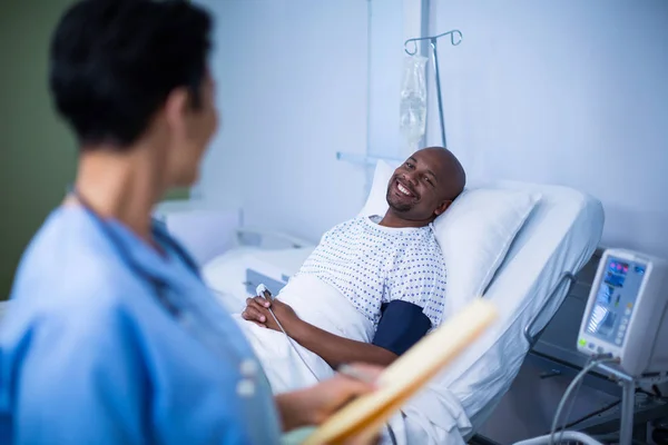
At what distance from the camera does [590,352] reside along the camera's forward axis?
59.7 inches

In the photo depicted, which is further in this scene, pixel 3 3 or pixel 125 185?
pixel 3 3

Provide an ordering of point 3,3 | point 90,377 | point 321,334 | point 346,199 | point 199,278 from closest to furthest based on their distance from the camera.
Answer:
point 90,377 < point 199,278 < point 321,334 < point 346,199 < point 3,3

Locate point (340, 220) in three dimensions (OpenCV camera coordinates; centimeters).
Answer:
(3, -1, 304)

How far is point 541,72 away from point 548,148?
231mm

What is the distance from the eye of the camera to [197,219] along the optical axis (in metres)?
3.48

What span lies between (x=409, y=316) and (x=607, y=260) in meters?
0.47

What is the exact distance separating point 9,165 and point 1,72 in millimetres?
481

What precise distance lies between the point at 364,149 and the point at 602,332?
152 cm

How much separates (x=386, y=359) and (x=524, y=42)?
1.12 metres

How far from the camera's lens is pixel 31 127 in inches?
146

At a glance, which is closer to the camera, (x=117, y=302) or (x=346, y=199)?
(x=117, y=302)

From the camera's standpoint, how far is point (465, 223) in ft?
6.27

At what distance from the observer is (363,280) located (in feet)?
5.93

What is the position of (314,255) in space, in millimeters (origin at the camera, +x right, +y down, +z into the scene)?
(-56, 94, 1993)

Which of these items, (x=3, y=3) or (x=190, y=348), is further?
(x=3, y=3)

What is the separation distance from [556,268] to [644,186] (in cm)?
37

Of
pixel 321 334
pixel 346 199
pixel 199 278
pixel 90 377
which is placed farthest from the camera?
pixel 346 199

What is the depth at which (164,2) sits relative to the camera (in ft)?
2.65

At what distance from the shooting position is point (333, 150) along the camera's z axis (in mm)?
3033

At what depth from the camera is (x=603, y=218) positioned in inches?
72.2

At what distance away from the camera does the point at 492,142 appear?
229 centimetres

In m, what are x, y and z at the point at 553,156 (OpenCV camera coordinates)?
(0.67, -0.20, 2.12)
